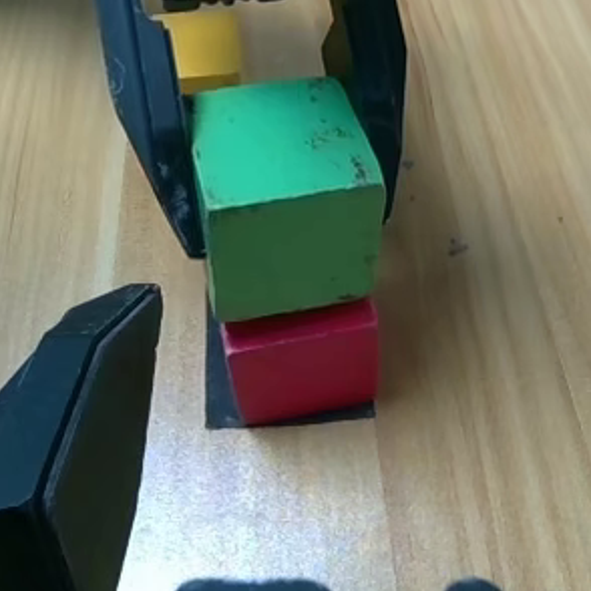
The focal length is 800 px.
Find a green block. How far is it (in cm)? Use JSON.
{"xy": [284, 161], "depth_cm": 18.0}
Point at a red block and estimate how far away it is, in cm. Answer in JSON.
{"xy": [302, 362], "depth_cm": 21.2}
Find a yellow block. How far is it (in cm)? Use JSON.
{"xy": [204, 35], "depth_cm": 28.8}
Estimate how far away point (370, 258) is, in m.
0.19
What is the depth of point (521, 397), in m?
0.23
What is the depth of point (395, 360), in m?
0.24
